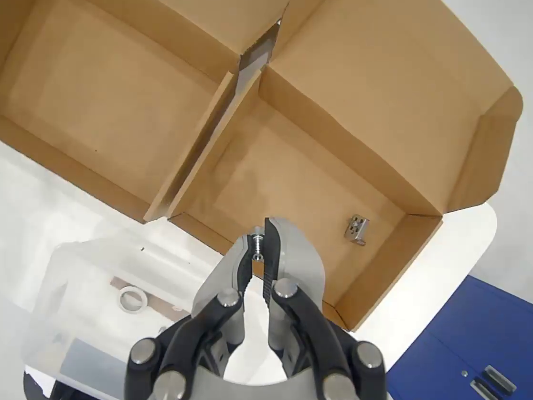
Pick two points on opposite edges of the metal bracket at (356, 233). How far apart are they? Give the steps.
Actual size ≈ 4.1 cm
Endpoints: (353, 242), (363, 217)
Size in pixels = √((363 − 353)² + (242 − 217)²) = 27 px
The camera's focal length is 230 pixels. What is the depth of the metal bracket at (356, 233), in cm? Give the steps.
Depth = focal length × actual size / size in pixels = 230 × 4.1 / 27 = 34.9 cm
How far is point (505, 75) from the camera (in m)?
0.33
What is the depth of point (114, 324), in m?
0.38
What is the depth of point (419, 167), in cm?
30.3
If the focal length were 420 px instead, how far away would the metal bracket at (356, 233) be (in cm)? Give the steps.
Depth = focal length × actual size / size in pixels = 420 × 4.1 / 27 = 63.8 cm
